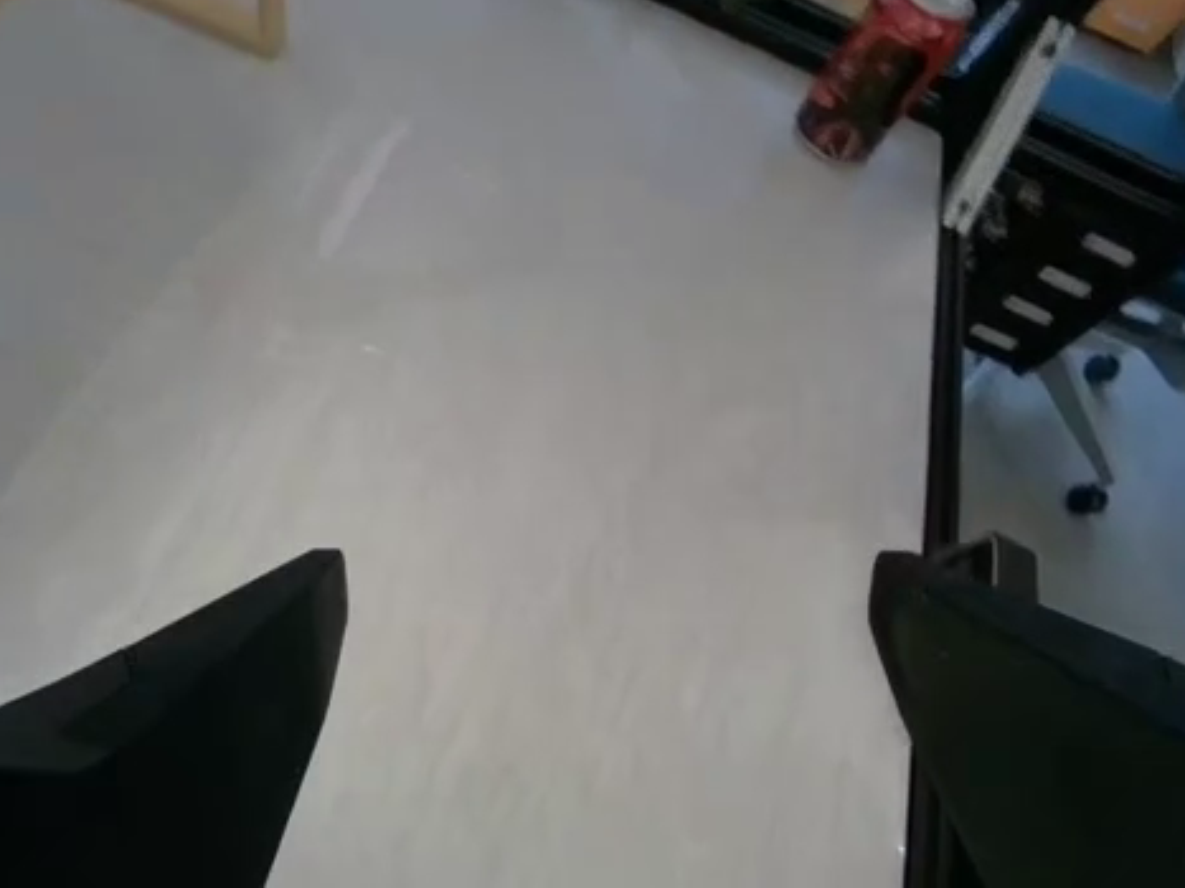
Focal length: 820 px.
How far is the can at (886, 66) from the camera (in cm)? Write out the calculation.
Real size ≈ 6.4 cm
Opposite edges: (848, 38), (924, 93)
Size in pixels = √((924 − 848)² + (93 − 38)²) = 94 px
Distance from the camera = focal length × real size / size in pixels = 820 × 6.4 / 94 = 55.8 cm
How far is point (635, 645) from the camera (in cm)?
39.3
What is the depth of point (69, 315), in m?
0.40
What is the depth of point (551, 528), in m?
0.41
